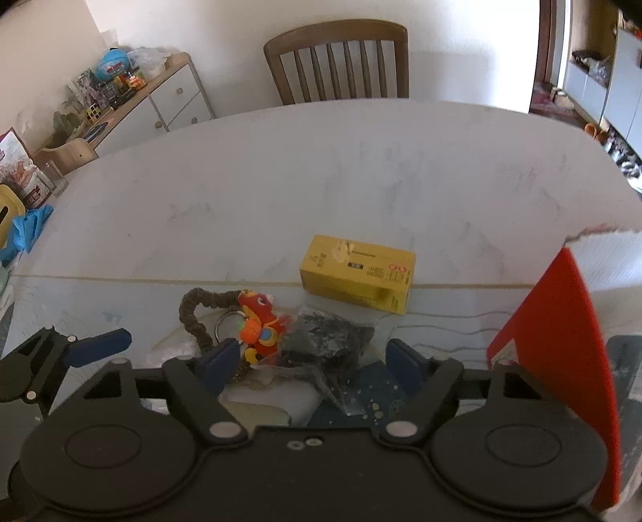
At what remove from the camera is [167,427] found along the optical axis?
0.172 ft

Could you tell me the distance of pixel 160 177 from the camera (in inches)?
14.13

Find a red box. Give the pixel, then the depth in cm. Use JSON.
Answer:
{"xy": [562, 353], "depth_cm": 8.0}

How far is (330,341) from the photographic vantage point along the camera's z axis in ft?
0.479

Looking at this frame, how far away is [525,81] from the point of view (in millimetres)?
724

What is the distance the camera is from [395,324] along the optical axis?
0.189 meters

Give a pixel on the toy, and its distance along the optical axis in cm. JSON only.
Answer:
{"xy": [261, 325], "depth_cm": 18.3}

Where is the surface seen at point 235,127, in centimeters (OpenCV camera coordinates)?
(-11.6, -21.0, 38.4)

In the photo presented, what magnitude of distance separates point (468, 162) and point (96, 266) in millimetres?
432

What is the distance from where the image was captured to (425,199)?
9.57 inches

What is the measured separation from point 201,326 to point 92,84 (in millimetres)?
1136

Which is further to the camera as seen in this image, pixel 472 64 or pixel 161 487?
pixel 472 64

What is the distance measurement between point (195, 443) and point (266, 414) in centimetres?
12.1

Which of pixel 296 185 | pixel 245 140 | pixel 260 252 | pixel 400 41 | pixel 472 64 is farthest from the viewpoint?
pixel 472 64

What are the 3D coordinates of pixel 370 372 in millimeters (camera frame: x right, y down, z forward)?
(34, 61, 176)

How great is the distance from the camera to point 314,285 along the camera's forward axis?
19.9 cm

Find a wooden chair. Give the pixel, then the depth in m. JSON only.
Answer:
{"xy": [339, 60], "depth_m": 0.795}

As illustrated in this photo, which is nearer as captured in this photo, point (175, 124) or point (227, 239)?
point (227, 239)

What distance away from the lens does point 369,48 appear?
29.08 inches

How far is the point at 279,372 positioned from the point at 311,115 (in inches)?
12.95
